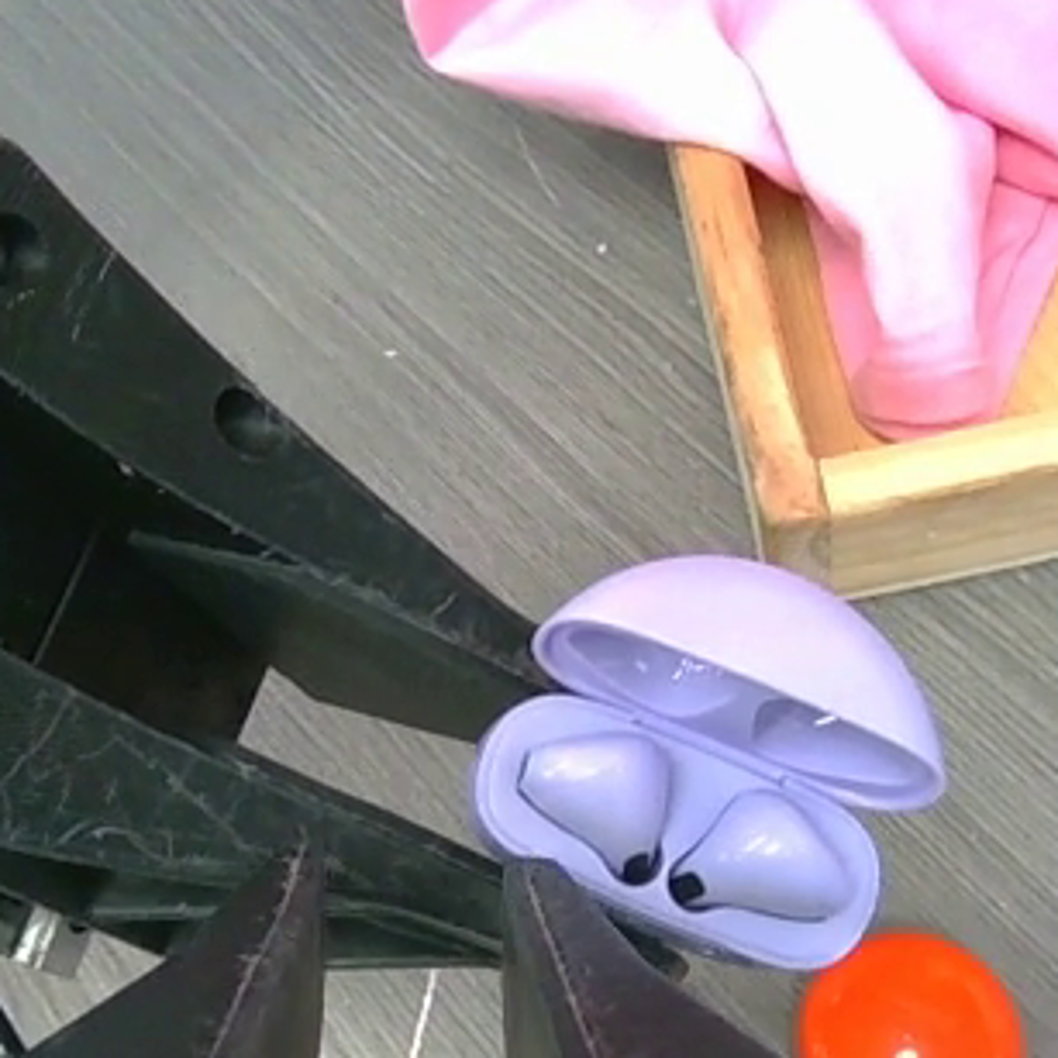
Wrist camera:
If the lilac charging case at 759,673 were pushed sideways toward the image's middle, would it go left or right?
left
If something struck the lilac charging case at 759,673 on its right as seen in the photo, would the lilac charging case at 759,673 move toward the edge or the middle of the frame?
the middle
